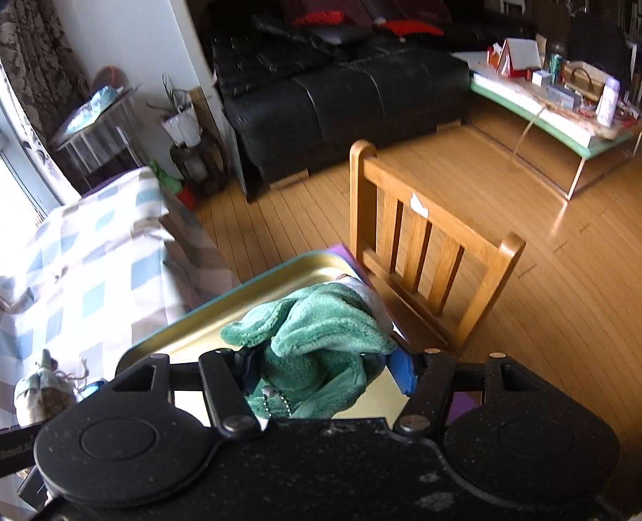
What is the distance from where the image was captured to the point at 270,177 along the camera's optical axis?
105.7 cm

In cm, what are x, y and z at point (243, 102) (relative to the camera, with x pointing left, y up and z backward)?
(28.6, 54.2, -87.1)

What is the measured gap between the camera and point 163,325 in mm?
342

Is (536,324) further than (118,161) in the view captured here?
No

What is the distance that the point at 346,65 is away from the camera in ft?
3.190

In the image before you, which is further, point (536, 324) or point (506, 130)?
point (506, 130)

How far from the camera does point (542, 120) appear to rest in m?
0.790

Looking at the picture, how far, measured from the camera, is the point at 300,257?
0.329 meters

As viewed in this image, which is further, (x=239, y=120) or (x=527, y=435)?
(x=239, y=120)

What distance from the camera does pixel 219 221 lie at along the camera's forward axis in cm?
106.9

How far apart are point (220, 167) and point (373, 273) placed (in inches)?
37.62

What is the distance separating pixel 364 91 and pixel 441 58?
42.7 centimetres

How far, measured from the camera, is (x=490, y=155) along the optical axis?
1.065 meters

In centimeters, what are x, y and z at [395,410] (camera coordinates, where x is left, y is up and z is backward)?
(-5.9, -12.9, -24.0)

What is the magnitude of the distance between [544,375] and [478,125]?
1162mm

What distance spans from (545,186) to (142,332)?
1291 mm

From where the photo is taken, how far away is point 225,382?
7.2cm
